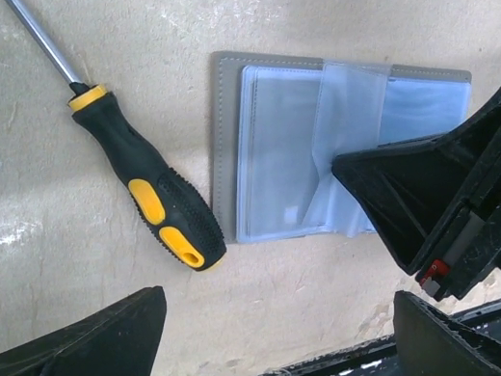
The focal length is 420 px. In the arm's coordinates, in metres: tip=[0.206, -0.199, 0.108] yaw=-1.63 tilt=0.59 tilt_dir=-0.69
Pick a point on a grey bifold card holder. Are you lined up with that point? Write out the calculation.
Grey bifold card holder: pixel (305, 110)
Spot straight below the gripper: (218, 211)
Error right in the image ≈ 0.052 m
Error up in the image ≈ 0.054 m
Image right, in the arm's axes = (cos(yaw), sin(yaw)) = (cos(-1.63), sin(-1.63)) = (-0.059, -0.998)
Image up, in the arm's axes = (-sin(yaw), cos(yaw)) = (0.998, -0.059)
Move = error right · image right + error up · image up = 0.052 · (-0.059, -0.998) + 0.054 · (0.998, -0.059) = (0.051, -0.055) m
Goal = tip + move = (0.206, -0.199) + (0.051, -0.055) = (0.257, -0.254) m
Length of the move = √(0.051² + (-0.055)²) = 0.075 m
Lined up (within 0.02 m)? 0.075 ≥ 0.02, so no
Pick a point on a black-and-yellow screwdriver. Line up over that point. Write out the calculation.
Black-and-yellow screwdriver: pixel (177, 216)
Spot straight below the gripper: (218, 211)
Error right in the image ≈ -0.025 m
Error up in the image ≈ 0.010 m
Image right, in the arm's axes = (cos(yaw), sin(yaw)) = (cos(-1.63), sin(-1.63)) = (-0.059, -0.998)
Image up, in the arm's axes = (-sin(yaw), cos(yaw)) = (0.998, -0.059)
Move = error right · image right + error up · image up = -0.025 · (-0.059, -0.998) + 0.010 · (0.998, -0.059) = (0.011, 0.024) m
Goal = tip + move = (0.206, -0.199) + (0.011, 0.024) = (0.217, -0.175) m
Length of the move = √(0.011² + 0.024²) = 0.026 m
Lined up before moving (within 0.02 m)? 0.026 ≥ 0.02, so no
